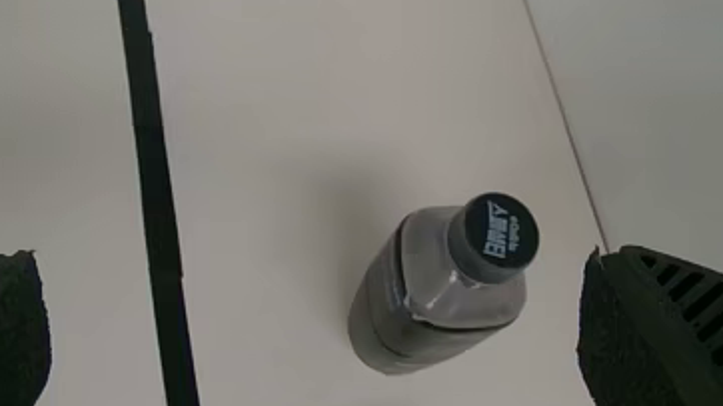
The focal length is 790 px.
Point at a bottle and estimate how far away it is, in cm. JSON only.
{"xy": [442, 287], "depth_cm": 37.8}
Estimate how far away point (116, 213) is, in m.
0.482
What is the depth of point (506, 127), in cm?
59.2
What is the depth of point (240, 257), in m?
0.494
